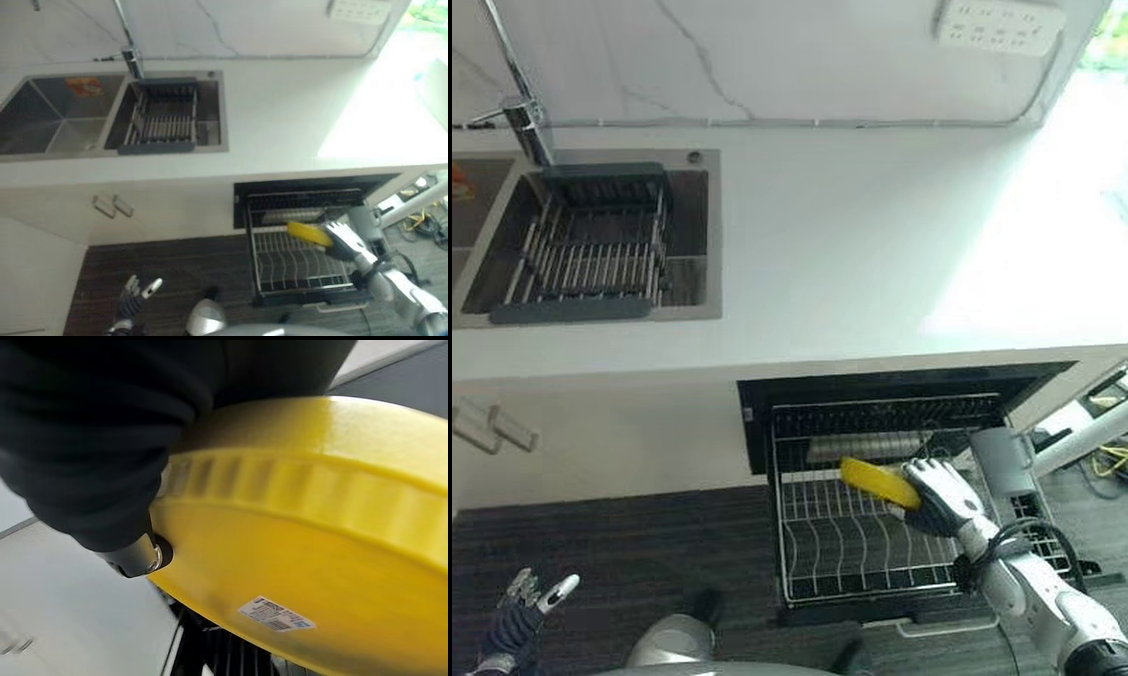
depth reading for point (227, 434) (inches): 2.7
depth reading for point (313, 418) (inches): 2.5
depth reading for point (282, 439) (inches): 2.4
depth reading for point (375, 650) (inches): 6.3
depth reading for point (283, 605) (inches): 6.6
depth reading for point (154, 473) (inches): 2.6
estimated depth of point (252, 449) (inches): 2.5
